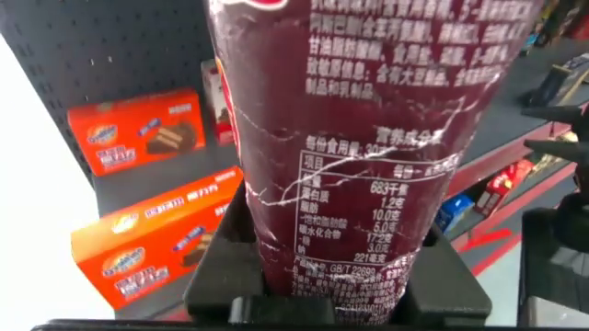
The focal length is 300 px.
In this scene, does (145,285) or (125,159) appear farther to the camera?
(125,159)

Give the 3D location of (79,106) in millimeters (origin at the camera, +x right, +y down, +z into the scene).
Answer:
(-311, -91, 433)

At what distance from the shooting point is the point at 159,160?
0.516 metres

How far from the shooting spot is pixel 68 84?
1.346ft

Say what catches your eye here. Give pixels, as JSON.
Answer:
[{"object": "can", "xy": [358, 138]}]

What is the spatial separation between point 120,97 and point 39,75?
97 mm

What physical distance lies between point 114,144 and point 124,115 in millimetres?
50

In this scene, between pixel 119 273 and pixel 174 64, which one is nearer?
pixel 119 273

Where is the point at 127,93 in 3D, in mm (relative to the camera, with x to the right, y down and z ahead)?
(-259, -117, 463)

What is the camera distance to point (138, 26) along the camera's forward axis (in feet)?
1.385

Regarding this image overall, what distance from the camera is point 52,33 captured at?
0.373 metres

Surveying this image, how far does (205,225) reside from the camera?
13.54 inches

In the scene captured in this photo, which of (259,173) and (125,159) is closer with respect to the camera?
(259,173)

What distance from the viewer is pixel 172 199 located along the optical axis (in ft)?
1.063

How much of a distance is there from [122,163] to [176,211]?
0.740 ft

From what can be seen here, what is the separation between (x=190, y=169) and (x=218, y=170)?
0.047m

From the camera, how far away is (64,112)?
427mm

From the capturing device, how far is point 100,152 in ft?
1.465
